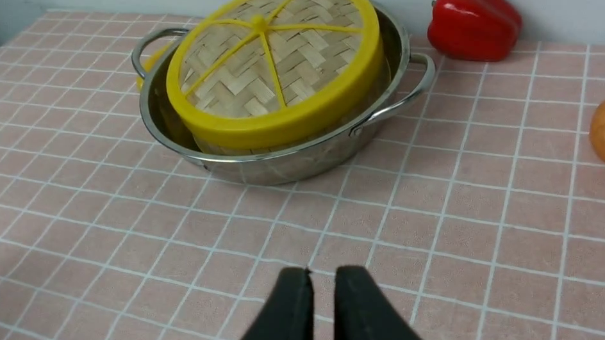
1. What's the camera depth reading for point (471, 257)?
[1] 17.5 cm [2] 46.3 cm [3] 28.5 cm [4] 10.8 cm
[2]
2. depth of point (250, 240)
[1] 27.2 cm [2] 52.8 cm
[2]
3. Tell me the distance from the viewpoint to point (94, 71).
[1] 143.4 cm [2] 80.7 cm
[2]
